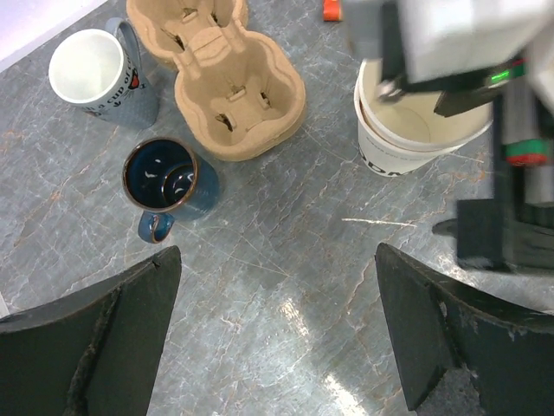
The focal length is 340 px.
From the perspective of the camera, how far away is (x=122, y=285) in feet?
0.322

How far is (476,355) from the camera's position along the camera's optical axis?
7.2 centimetres

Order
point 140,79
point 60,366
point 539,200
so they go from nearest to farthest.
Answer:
point 60,366 → point 539,200 → point 140,79

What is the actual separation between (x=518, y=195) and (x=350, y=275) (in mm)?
230

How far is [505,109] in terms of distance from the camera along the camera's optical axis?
105 mm

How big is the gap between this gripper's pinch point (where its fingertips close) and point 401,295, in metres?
0.055

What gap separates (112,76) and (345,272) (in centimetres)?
27.4

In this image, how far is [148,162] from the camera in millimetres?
295

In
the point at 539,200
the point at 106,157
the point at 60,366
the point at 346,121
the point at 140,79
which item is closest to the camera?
the point at 60,366

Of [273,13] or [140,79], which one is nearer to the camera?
[140,79]

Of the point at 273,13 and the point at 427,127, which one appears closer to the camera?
the point at 427,127

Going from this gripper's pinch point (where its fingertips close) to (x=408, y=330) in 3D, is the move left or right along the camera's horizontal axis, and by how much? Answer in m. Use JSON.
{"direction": "right", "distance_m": 0.043}

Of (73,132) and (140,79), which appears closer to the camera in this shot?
(140,79)

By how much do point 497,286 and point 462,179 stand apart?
10.2 cm

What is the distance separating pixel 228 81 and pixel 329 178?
13.6 cm

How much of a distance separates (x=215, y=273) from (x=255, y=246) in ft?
0.159

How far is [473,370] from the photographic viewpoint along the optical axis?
73mm

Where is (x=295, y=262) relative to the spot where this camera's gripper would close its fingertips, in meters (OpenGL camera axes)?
(0.015, -0.033, -0.180)

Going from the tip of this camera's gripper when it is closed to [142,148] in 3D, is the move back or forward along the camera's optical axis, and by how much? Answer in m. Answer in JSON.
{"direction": "forward", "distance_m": 0.132}

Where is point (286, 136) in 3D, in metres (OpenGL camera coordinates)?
(0.004, 0.064, -0.298)

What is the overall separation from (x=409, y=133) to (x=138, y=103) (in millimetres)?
261

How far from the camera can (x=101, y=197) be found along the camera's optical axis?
0.364m

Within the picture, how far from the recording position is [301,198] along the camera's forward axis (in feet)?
1.107

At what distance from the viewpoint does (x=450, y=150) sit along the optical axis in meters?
0.213

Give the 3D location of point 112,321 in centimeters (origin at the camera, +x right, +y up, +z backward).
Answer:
(-4.5, -3.0, -9.0)

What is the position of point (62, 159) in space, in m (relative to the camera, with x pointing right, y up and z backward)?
(-0.246, 0.056, -0.377)

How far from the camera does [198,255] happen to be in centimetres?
34.2
